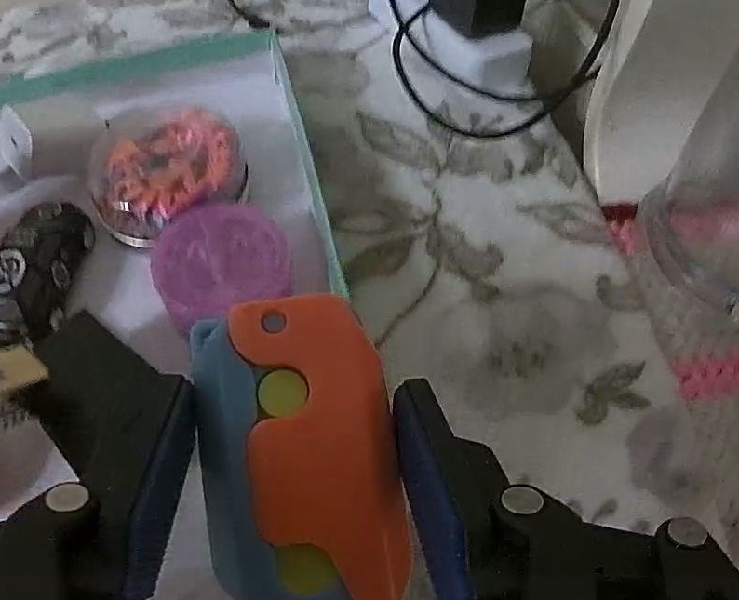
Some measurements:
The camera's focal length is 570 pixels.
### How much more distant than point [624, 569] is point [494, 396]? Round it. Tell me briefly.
13 cm behind.

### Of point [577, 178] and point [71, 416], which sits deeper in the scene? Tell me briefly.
Point [577, 178], by depth.

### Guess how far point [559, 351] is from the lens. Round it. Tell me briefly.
21 cm from the camera.

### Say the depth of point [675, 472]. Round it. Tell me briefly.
Its depth is about 18 cm.

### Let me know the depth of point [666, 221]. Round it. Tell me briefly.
I'd estimate 23 cm.

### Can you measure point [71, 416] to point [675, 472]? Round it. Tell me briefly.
20 cm

